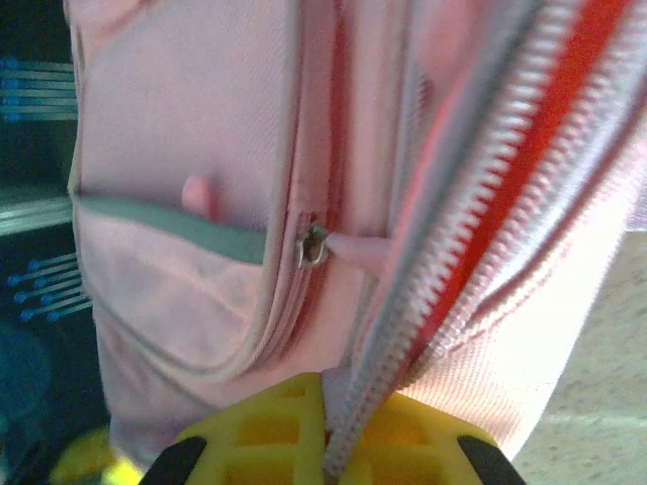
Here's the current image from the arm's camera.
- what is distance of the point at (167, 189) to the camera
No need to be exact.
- 8in
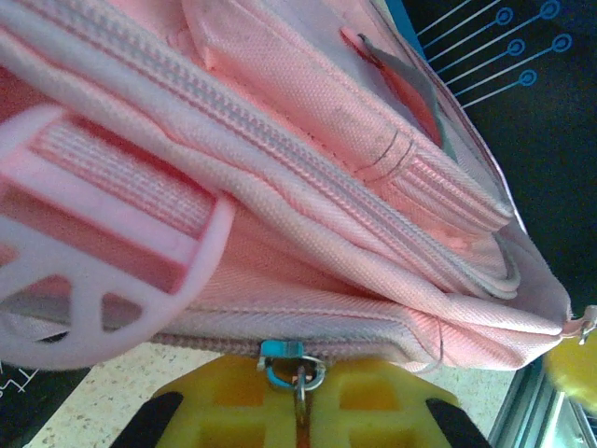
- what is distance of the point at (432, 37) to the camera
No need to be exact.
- 18in
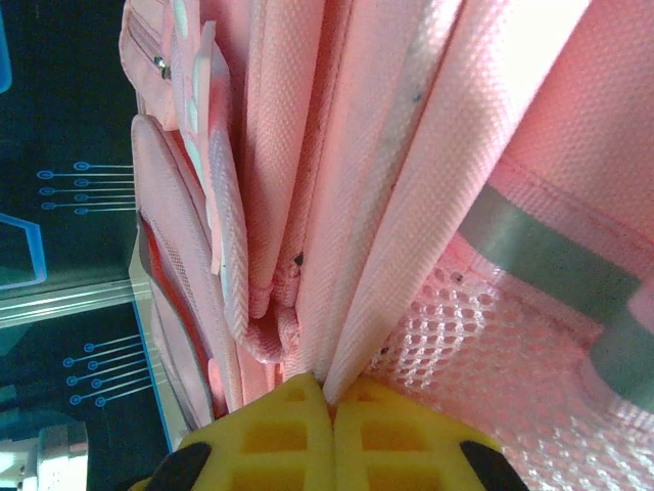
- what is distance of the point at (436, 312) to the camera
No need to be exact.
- 3in
